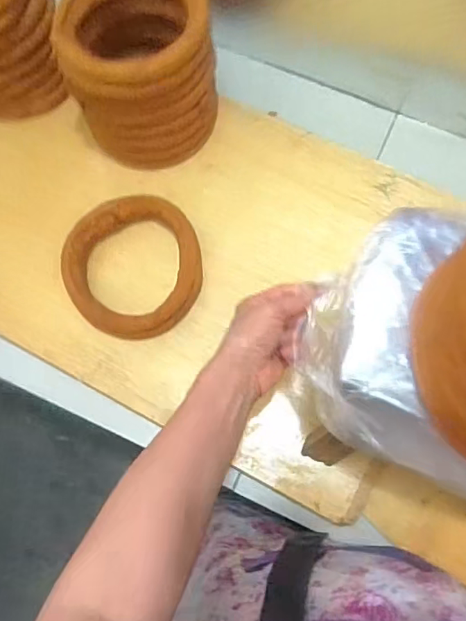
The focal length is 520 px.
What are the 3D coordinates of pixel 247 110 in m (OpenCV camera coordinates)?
(0.019, -0.260, 0.684)

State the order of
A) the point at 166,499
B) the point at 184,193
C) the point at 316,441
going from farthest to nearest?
the point at 184,193
the point at 316,441
the point at 166,499

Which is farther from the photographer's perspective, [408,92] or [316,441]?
[408,92]

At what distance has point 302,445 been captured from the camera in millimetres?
569

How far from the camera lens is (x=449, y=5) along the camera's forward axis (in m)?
0.636

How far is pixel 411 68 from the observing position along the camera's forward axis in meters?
0.684

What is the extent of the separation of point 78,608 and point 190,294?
1.206 feet

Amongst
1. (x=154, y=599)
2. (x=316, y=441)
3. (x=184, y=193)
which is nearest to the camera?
(x=154, y=599)

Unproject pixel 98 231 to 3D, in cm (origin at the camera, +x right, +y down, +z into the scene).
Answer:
(-15.7, -9.2, 61.6)

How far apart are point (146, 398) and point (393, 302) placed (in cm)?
32.5

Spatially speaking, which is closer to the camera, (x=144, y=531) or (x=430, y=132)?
(x=144, y=531)

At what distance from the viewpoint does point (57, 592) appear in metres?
0.302

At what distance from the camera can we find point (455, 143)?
64.4 cm

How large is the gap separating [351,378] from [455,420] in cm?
7.1

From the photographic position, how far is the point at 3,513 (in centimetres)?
141.5

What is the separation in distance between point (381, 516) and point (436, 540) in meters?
0.062

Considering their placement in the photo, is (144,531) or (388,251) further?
(388,251)

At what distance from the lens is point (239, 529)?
0.543 meters

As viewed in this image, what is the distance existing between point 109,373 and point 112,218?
7.13 inches

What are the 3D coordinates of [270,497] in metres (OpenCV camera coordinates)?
(0.040, 0.198, 0.553)

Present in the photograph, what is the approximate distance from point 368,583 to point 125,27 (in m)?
0.607

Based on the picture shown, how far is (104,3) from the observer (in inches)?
22.63

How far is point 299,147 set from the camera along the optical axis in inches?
26.46
